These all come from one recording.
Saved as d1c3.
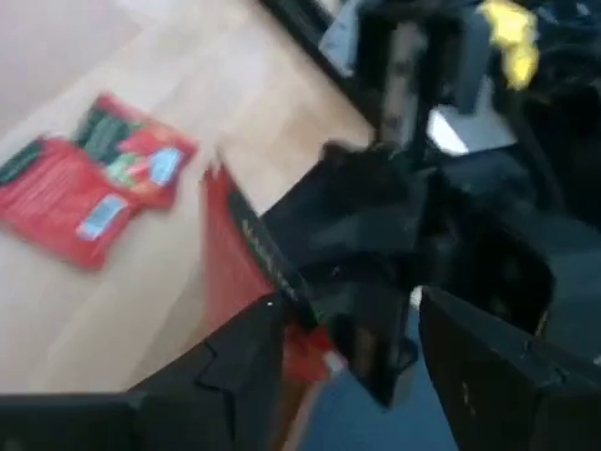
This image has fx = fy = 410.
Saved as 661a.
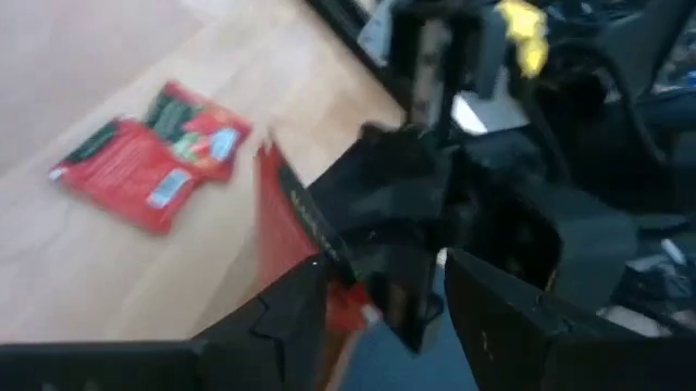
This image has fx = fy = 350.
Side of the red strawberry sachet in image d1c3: left.
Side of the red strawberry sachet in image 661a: left.
